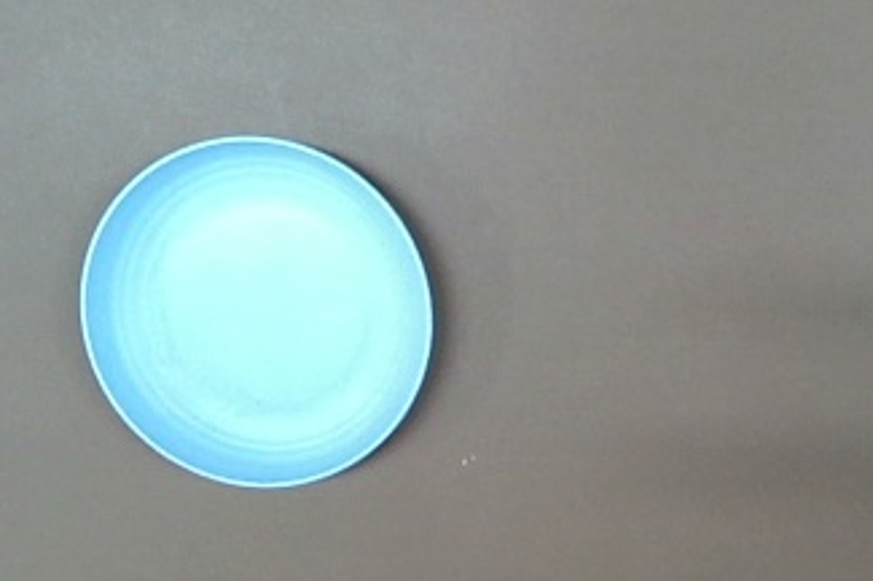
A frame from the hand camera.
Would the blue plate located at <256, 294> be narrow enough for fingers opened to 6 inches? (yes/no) no
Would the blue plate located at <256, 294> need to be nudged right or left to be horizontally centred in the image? right
